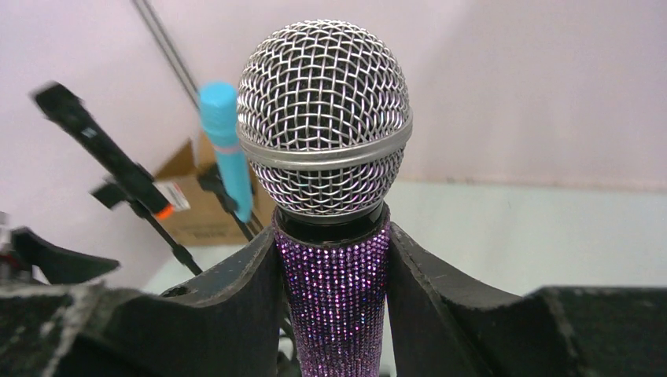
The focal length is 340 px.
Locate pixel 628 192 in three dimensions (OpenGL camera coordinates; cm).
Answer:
(54.6, -0.4, -62.6)

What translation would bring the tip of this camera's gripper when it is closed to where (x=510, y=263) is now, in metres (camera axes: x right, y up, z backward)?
(0.302, -0.111, -0.434)

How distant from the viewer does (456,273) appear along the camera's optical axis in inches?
3.50

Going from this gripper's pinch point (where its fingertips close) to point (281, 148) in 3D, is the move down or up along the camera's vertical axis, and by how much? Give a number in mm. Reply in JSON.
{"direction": "up", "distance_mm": 28}

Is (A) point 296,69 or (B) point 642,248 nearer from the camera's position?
(A) point 296,69

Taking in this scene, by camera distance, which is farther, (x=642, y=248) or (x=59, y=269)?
(x=642, y=248)

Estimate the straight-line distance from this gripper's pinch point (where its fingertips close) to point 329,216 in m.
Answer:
0.049

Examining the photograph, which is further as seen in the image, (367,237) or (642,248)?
(642,248)

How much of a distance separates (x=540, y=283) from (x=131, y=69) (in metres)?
0.967

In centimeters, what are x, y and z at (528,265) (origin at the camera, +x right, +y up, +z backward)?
(32.7, -12.9, -57.0)

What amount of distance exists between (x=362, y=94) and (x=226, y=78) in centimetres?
88.3

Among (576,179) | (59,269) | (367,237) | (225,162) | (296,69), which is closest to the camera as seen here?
(296,69)

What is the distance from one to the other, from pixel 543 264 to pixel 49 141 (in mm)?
959

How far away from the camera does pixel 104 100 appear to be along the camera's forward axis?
75.7 cm

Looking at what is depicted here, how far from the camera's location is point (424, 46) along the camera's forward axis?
622 millimetres

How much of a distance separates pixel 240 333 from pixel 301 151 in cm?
4.5

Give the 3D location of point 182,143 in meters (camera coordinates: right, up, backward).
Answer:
(-0.428, 0.130, -0.940)

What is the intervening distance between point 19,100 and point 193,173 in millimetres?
377

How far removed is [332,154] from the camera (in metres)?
0.086

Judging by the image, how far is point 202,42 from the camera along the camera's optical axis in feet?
2.703

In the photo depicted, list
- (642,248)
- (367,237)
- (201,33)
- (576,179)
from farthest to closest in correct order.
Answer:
(201,33) > (576,179) > (642,248) > (367,237)

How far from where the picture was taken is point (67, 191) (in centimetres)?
71.0

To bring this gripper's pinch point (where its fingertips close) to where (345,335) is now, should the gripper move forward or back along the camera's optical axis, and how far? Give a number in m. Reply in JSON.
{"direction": "back", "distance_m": 0.027}

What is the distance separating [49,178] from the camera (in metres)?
0.682

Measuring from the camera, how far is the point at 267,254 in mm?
104

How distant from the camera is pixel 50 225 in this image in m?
0.691

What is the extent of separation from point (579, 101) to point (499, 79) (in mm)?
135
